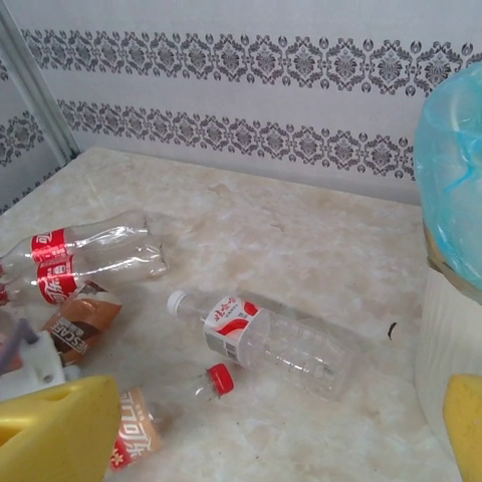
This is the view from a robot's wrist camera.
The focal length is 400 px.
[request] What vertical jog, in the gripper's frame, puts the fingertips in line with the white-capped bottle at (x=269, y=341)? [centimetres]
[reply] 20.7 cm down
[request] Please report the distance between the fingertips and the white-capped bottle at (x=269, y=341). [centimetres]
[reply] about 34.0 cm
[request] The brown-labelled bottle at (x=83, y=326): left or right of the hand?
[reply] left
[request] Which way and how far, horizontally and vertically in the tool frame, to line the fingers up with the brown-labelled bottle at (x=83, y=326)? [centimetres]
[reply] 22.6 cm to the left and 21.1 cm down
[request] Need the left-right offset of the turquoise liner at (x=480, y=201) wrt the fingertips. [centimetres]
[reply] 9.4 cm to the right
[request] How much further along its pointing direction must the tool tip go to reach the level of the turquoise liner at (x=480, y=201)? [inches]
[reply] about 4.2 in
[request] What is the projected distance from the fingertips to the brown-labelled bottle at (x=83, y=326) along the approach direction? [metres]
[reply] about 0.302 m
